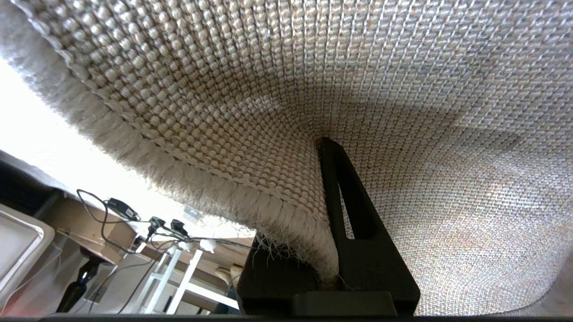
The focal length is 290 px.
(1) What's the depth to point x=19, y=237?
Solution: 32.3 inches
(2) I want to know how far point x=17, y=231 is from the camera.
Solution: 32.3 inches
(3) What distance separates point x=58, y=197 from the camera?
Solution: 36.6 inches
